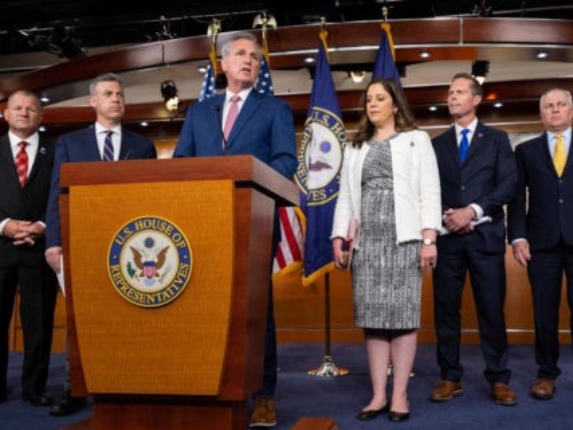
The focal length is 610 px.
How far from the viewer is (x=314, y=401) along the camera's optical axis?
10.6 ft

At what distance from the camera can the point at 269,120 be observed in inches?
99.5

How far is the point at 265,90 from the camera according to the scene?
4377 mm

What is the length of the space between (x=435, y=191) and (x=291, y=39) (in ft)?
9.07

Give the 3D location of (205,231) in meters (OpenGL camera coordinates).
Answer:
(-0.22, -0.05, -1.74)

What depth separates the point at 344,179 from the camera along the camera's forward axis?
2.87 metres

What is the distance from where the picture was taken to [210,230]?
174cm

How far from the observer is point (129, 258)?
5.81 feet

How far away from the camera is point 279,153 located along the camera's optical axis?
2496 millimetres

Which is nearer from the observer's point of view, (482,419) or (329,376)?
(482,419)

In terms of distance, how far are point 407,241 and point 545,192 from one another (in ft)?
3.66

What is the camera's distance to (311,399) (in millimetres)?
3264

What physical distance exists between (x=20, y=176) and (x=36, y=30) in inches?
178

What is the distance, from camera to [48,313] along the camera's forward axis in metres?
3.28

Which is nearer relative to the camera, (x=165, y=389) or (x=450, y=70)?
(x=165, y=389)

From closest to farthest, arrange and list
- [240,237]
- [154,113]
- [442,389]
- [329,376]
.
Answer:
1. [240,237]
2. [442,389]
3. [329,376]
4. [154,113]

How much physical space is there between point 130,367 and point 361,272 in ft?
4.08

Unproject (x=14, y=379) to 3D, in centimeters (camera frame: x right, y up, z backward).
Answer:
(-181, -110, -424)

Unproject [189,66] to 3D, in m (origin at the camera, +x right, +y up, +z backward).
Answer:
(-0.83, 1.29, -5.41)

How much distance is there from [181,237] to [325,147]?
2775mm

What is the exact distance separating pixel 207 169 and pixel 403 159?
1231 mm

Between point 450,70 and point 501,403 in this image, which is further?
point 450,70

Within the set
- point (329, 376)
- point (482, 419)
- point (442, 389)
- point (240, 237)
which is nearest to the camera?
point (240, 237)
